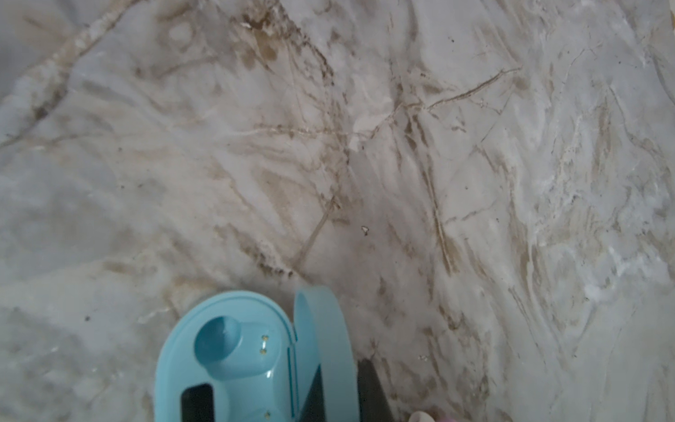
As far as I can tell, pixel [593, 313] is 209 millimetres from the camera.
Of pixel [492, 101] and pixel [66, 135], the lower depth value goes to pixel [66, 135].
The distance from the camera to pixel [69, 282] comes out to 92 millimetres.
Pixel [41, 29] appears at a camera distance of 93 millimetres.
Pixel [372, 20] lies at roughly 146 millimetres from the camera.
